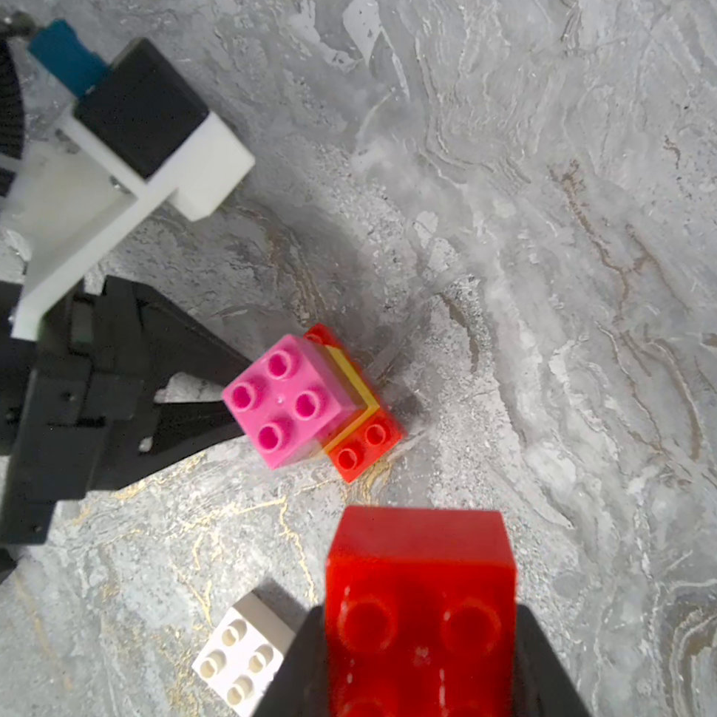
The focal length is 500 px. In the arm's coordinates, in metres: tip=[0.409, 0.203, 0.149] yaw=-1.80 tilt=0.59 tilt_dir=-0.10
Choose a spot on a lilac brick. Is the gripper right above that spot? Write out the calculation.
Lilac brick: at (290, 401)
Where the gripper would land: (427, 635)
Offset right in the picture ≈ -0.058 m
Offset up in the picture ≈ 0.044 m
Picture right, in the arm's axes = (cos(yaw), sin(yaw)) = (cos(-1.80), sin(-1.80)) = (-0.227, -0.974)
Picture up, in the arm's axes = (-sin(yaw), cos(yaw)) = (0.974, -0.227)
Move = offset right × picture right + offset up × picture up = -0.058 × (-0.227, -0.974) + 0.044 × (0.974, -0.227) = (0.056, 0.047) m
Target = tip + move = (0.409, 0.203) + (0.056, 0.047) = (0.465, 0.250) m
Length of the move = √(0.056² + 0.047²) = 0.073 m
Lined up (within 0.02 m)? 0.073 ≥ 0.02, so no
